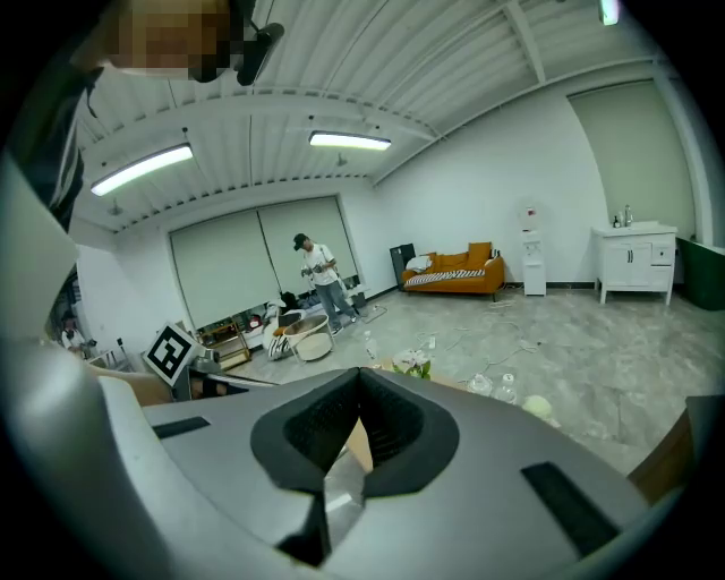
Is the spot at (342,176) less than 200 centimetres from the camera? nope
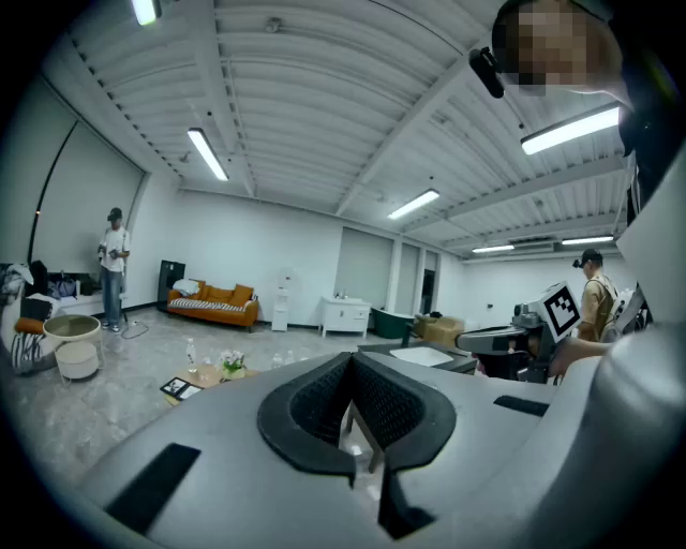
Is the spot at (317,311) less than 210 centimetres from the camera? nope
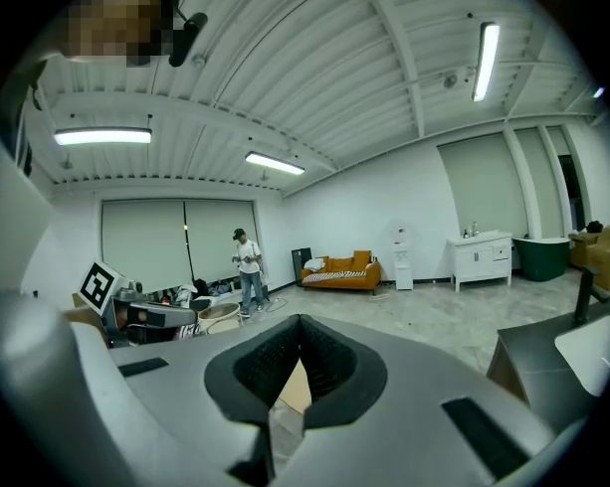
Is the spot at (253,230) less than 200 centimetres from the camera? nope
